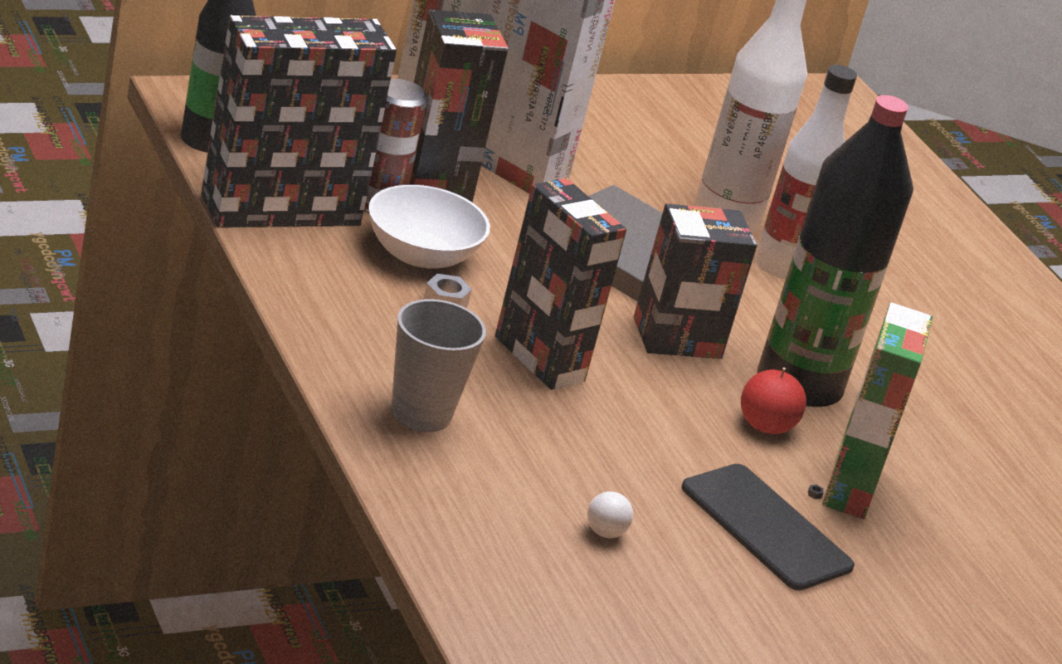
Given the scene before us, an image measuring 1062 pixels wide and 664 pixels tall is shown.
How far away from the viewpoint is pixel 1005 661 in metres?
2.076

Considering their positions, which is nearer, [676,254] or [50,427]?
[676,254]

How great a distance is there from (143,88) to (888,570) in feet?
3.192

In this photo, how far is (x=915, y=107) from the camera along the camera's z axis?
4.829 meters

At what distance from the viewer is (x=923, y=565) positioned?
2167 mm

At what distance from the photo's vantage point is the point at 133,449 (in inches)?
116.23

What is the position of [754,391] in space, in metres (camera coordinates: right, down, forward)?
(0.208, 0.055, 2.266)

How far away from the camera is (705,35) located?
9.611 ft

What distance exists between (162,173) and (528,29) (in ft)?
1.612

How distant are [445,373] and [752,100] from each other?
56.2 cm

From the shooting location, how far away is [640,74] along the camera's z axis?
2.879 m

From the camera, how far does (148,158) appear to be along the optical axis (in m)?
2.720

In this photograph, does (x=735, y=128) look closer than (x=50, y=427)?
Yes

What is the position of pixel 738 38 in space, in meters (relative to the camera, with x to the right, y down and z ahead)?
(0.251, -0.356, 2.952)

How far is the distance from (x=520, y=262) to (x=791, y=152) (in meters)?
0.367

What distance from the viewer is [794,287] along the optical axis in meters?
2.303
